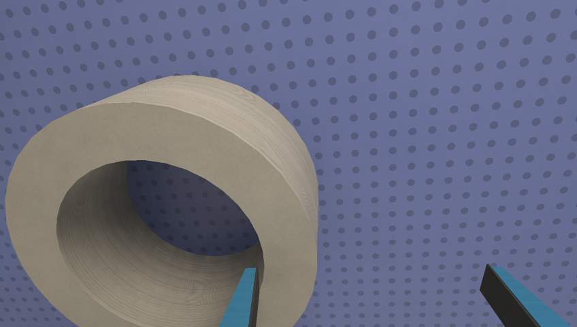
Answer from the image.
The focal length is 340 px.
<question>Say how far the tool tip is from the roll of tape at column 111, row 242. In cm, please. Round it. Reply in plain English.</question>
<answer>Around 11 cm to the roll of tape at column 111, row 242.</answer>
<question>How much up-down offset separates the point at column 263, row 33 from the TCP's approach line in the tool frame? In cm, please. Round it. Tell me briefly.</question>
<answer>Estimate: 8 cm up.</answer>
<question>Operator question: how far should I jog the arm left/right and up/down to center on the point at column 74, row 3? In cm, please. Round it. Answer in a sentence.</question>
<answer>Shift 11 cm to the left and 9 cm up.</answer>
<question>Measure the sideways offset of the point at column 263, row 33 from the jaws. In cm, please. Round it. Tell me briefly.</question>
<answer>Should be 4 cm to the left.</answer>
